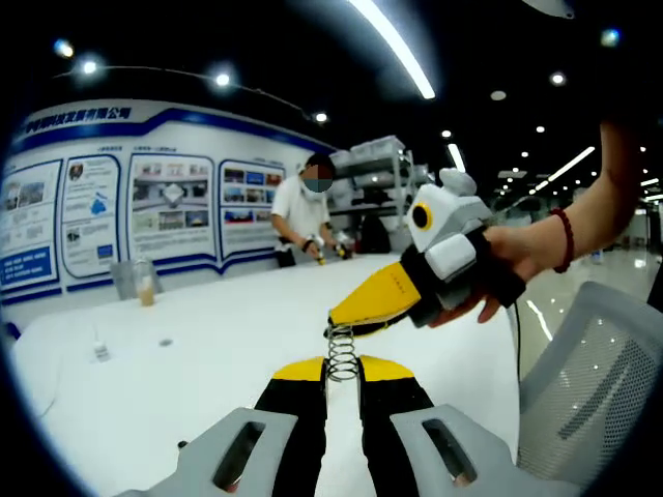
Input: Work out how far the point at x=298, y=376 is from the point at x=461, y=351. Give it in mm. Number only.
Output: 338
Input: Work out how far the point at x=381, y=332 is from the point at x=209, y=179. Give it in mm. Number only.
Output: 2283
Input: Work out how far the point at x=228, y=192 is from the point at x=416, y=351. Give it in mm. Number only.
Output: 2390
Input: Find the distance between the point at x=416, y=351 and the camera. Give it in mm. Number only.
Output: 333
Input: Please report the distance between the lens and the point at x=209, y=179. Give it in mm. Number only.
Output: 1938
